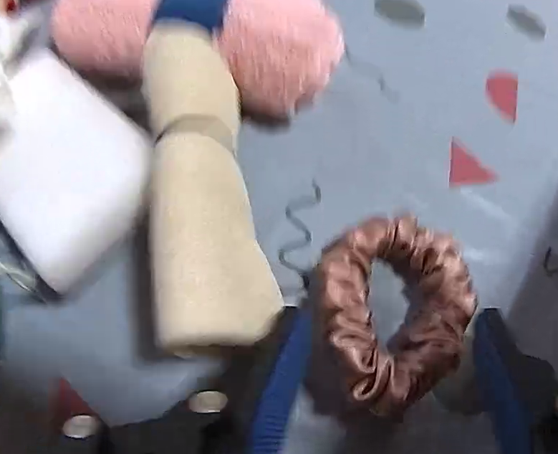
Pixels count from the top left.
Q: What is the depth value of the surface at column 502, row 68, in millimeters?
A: 229 mm.
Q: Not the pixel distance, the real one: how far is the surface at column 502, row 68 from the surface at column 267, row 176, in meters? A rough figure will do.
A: 0.16 m.
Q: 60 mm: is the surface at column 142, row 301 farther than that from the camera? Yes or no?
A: Yes.
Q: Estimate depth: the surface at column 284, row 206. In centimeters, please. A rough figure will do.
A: 18 cm.
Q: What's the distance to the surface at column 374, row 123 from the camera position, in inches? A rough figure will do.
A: 8 in.
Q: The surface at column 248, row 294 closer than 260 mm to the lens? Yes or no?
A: Yes.
